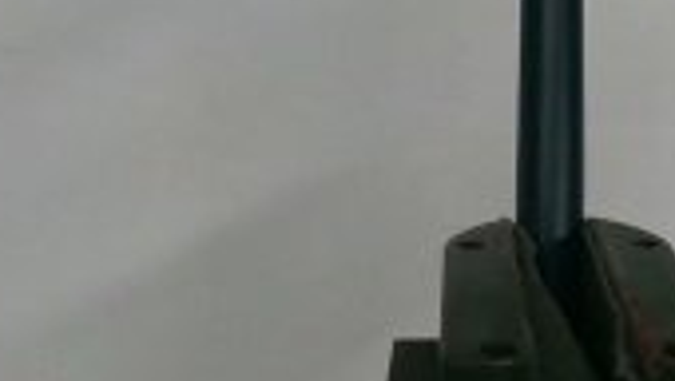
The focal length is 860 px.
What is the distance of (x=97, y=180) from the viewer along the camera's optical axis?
0.568ft

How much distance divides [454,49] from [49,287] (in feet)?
0.294

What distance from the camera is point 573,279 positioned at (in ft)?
0.293

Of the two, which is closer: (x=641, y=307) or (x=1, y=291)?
(x=641, y=307)

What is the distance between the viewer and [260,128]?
17.1 cm

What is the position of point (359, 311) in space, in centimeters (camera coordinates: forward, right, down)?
(16.5, 0.5, 2.3)

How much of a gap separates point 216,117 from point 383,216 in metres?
0.037

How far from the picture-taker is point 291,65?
0.563 feet

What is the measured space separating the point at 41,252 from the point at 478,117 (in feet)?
0.285

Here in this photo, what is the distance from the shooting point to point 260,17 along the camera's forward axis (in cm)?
17.3

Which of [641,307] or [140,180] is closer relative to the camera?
[641,307]

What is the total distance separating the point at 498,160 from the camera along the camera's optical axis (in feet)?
0.543

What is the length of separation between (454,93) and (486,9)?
18 mm

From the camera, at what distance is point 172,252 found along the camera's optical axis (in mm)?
170

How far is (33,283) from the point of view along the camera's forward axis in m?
0.172

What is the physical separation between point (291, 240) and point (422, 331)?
31 millimetres

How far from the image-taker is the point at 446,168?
0.546ft

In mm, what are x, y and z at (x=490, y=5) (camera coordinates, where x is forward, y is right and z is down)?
(169, 30, -36)

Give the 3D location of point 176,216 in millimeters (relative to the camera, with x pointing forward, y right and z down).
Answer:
(171, -30, 5)

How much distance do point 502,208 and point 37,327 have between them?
0.091 meters
